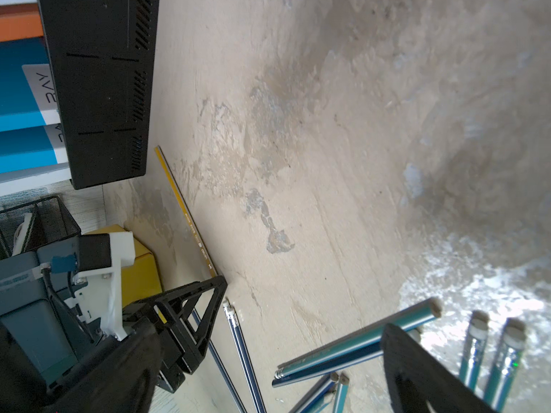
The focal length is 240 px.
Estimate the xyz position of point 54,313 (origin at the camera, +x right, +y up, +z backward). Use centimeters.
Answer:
(-32.1, -14.5, -34.7)

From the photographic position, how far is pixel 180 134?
0.866 feet

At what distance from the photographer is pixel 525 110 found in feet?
0.296

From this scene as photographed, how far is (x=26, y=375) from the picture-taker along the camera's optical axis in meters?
0.159

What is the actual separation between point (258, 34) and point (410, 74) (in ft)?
0.333

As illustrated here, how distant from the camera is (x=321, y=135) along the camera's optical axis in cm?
14.9

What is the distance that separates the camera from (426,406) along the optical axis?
0.083 metres

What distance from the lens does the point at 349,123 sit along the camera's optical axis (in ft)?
0.442

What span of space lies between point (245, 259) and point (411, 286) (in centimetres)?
15.0

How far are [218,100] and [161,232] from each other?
262 millimetres

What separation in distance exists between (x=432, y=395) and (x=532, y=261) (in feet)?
0.238

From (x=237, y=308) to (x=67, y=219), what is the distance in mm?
587

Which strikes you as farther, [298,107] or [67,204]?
[67,204]

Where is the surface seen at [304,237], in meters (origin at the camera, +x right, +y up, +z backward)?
(0.021, -0.022, -0.182)

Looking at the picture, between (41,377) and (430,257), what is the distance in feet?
0.890

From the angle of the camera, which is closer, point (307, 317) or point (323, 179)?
point (323, 179)

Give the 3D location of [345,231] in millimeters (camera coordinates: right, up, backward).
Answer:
(44, -15, -156)

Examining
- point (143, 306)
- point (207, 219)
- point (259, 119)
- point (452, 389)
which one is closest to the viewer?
point (452, 389)

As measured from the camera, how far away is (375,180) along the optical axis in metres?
0.134

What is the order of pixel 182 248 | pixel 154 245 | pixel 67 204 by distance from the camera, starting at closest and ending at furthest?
pixel 182 248 → pixel 154 245 → pixel 67 204

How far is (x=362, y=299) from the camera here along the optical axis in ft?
0.531

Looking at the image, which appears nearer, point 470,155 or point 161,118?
point 470,155

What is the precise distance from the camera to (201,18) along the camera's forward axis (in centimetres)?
19.1
